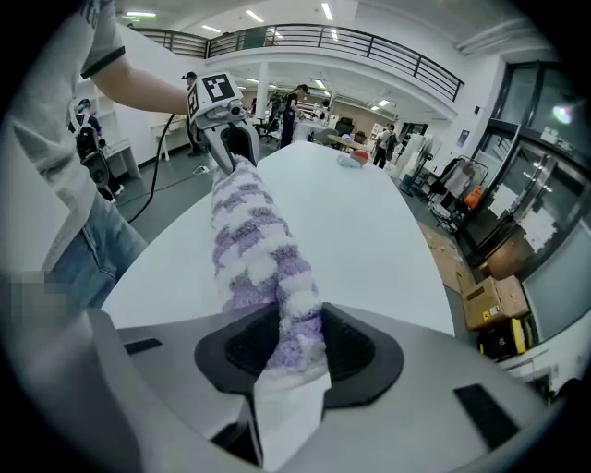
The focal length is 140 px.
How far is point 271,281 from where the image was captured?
11.2cm

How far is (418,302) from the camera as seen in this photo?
7.70 inches

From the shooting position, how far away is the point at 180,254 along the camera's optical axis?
0.18m

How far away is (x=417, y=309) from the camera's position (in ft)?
0.61

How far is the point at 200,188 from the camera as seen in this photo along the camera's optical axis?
1.74 meters

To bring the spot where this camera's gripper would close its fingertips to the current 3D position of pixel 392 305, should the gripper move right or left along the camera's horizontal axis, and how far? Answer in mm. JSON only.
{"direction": "right", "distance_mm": 162}

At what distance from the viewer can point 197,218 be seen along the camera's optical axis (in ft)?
0.77

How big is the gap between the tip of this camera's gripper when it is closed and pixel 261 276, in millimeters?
30

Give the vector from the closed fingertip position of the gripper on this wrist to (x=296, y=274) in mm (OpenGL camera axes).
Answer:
(7, 20, -4)

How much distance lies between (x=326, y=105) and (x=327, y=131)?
2.45 metres

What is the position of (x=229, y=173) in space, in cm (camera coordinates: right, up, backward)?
(-12.0, 10.9, -22.2)

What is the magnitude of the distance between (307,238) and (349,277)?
0.310ft

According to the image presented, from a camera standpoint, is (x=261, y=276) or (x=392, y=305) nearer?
(x=261, y=276)

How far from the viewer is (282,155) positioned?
0.54 meters

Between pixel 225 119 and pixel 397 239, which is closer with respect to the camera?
pixel 225 119

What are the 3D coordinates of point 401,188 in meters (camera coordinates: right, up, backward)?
(2.869, 1.263, -3.238)

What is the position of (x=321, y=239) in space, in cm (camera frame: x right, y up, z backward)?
(4.4, -0.9, -24.8)

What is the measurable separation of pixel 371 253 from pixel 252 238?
22.7 centimetres

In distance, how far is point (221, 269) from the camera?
0.393 ft

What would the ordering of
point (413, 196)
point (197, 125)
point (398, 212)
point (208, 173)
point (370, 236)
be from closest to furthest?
1. point (197, 125)
2. point (370, 236)
3. point (398, 212)
4. point (208, 173)
5. point (413, 196)

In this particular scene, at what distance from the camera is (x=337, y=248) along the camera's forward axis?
242mm

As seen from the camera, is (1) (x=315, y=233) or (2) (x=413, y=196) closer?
(1) (x=315, y=233)

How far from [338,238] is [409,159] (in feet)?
17.85

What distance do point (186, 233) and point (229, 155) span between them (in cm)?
15.9

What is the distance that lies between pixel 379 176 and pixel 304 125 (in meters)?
2.54

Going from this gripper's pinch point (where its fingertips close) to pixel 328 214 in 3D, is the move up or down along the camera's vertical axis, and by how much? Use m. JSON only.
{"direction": "up", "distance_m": 0.097}

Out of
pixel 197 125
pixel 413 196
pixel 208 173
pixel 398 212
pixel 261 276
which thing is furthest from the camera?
pixel 413 196
